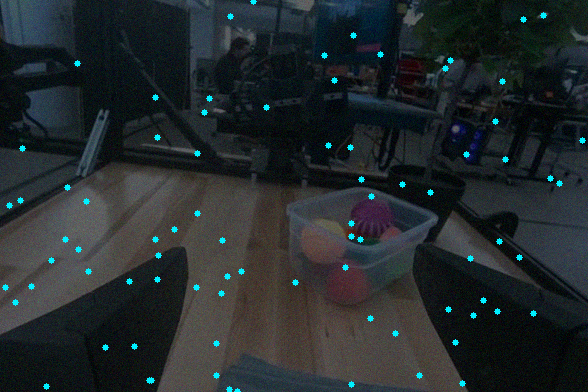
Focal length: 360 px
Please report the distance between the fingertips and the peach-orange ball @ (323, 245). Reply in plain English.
approx 265 mm
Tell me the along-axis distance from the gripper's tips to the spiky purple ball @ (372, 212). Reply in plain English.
325 mm or so.
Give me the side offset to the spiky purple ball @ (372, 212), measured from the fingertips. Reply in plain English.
Should be 124 mm right.
